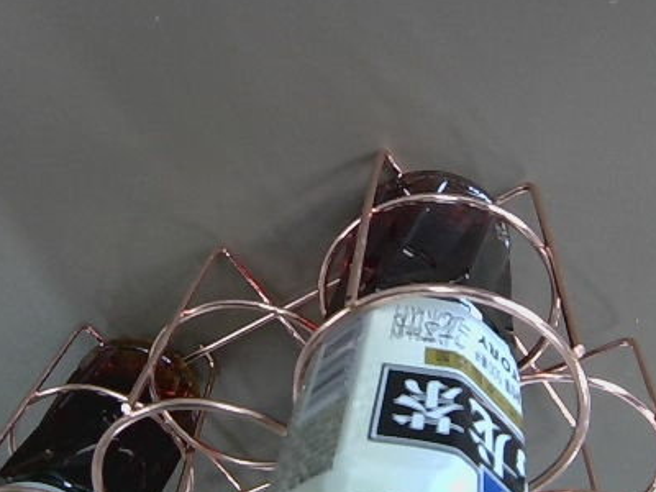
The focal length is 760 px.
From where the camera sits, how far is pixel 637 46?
268 millimetres

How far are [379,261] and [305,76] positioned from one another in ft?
0.284

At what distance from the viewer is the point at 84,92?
30.6 cm

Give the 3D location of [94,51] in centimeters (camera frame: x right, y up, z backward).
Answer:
(-9.3, 7.7, -29.6)

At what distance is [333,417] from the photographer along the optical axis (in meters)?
0.174

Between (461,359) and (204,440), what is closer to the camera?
(461,359)

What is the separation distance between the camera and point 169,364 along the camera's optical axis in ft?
1.177

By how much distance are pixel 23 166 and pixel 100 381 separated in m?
0.101

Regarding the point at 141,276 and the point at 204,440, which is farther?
the point at 204,440

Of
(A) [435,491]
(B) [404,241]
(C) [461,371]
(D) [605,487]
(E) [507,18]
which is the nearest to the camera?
(A) [435,491]

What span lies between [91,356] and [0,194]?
0.088 meters

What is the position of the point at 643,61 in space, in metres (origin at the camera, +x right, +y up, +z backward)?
(0.112, 0.066, -0.271)

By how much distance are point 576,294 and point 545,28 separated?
118 mm

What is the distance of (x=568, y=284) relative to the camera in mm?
326

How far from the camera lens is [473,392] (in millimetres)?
177

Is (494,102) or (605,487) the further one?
(605,487)

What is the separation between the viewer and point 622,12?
26.2 centimetres

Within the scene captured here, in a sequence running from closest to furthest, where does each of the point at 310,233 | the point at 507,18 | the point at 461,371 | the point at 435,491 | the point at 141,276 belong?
the point at 435,491 < the point at 461,371 < the point at 507,18 < the point at 310,233 < the point at 141,276

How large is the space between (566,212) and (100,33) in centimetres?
19.8

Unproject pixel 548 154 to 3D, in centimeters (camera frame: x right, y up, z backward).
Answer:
(8.5, 3.5, -29.5)

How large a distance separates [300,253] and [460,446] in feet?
0.592

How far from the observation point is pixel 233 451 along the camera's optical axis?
15.85 inches

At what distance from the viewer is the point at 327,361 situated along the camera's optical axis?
0.648 feet
